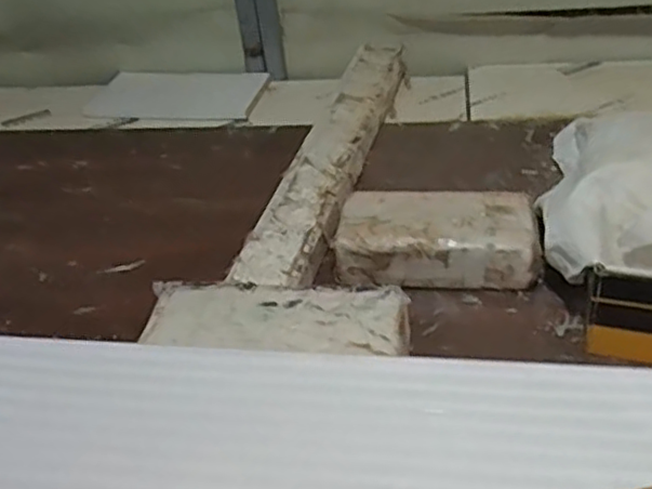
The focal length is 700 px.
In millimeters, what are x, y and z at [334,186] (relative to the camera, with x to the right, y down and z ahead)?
(11, -72, 875)

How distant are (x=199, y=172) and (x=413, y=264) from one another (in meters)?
0.44

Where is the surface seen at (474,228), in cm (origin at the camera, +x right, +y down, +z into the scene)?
(15.5, -1.6, 72.8)

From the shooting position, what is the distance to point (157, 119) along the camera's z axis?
1245mm

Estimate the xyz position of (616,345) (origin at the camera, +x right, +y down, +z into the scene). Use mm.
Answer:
(264, 92, 629)

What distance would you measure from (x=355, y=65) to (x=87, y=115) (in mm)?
513

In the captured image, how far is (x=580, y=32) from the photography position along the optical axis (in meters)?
1.23

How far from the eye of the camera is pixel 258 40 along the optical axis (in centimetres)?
130.8

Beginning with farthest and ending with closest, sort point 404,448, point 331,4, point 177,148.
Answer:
point 331,4
point 177,148
point 404,448

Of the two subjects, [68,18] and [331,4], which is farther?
[68,18]

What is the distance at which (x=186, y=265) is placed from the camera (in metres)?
0.84

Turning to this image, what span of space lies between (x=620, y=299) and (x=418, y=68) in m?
0.77

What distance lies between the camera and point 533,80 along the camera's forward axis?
124.1cm

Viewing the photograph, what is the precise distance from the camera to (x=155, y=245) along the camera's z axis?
0.88 meters

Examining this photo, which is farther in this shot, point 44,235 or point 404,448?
point 44,235

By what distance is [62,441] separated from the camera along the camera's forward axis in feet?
1.65

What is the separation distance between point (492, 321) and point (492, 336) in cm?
2.0

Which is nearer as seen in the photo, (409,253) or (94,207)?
(409,253)

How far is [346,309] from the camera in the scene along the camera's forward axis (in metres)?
0.58

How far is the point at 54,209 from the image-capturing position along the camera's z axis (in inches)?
39.56

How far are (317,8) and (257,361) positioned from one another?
88.0 centimetres

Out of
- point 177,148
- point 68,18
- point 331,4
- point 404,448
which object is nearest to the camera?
point 404,448

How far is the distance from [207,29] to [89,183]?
0.41 metres
